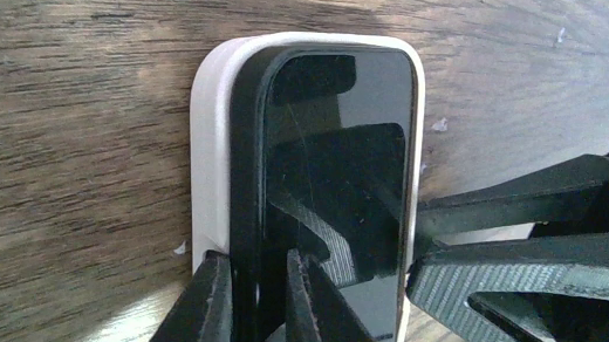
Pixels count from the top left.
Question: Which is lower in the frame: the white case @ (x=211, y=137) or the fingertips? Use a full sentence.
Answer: The fingertips are lower in the frame.

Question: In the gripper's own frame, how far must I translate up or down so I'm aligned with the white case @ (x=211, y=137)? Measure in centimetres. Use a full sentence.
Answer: The TCP, moving up or down in the gripper's own frame to center on the white case @ (x=211, y=137), needs to go 3.0 cm up.

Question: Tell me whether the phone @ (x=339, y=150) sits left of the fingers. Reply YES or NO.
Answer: NO.

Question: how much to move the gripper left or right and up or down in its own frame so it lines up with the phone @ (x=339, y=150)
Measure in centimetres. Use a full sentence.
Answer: To line the gripper up with the phone @ (x=339, y=150) in its own frame, it should move 1.7 cm right and 2.3 cm up.

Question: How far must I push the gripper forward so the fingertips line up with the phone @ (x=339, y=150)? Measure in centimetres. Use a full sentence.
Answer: In the pointing direction, the distance still to close between the jaws and the phone @ (x=339, y=150) is 1.6 cm.

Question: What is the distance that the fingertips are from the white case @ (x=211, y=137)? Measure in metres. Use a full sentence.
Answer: The white case @ (x=211, y=137) lies roughly 0.033 m from the fingertips.

